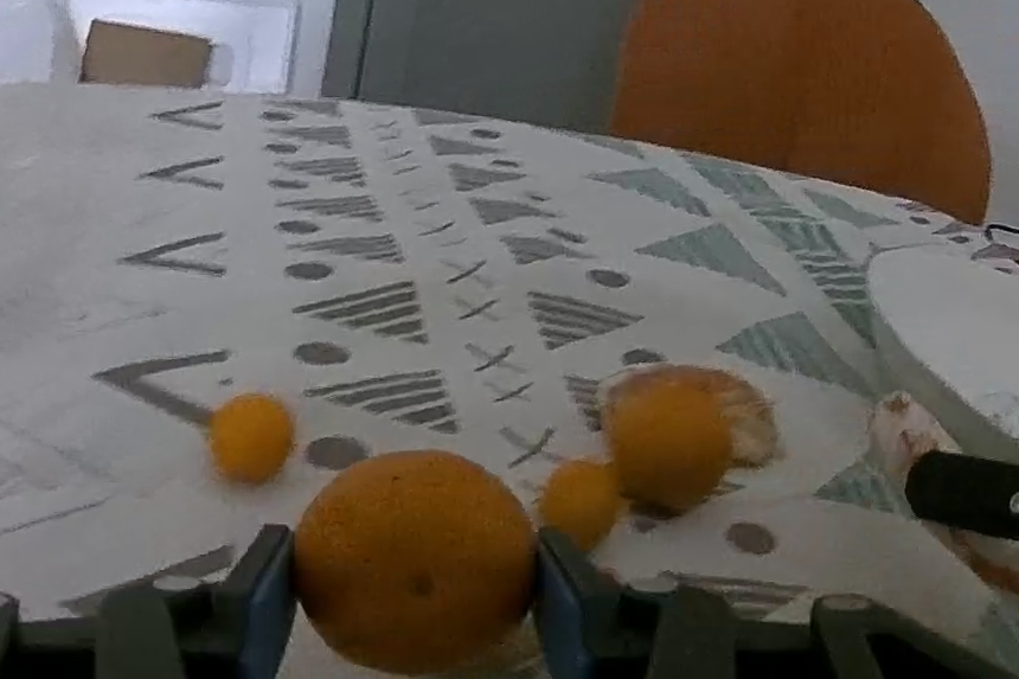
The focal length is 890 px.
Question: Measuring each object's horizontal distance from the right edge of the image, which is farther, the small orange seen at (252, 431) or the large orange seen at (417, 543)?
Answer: the small orange

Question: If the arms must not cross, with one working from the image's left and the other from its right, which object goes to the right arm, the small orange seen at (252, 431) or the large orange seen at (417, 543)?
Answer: the large orange

